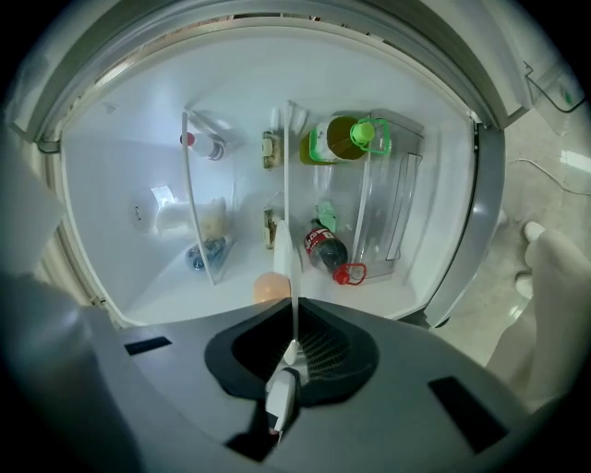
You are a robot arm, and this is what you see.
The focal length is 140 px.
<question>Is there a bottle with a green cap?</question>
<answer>Yes, there is.</answer>
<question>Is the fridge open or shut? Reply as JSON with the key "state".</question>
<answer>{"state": "open"}</answer>
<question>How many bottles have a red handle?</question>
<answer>Just one</answer>
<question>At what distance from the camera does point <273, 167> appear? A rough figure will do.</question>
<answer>Around 40 cm.</answer>
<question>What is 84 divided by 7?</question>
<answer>84 divided by 7 is 12.</answer>
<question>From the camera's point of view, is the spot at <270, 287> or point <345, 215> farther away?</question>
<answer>Point <345, 215>.</answer>
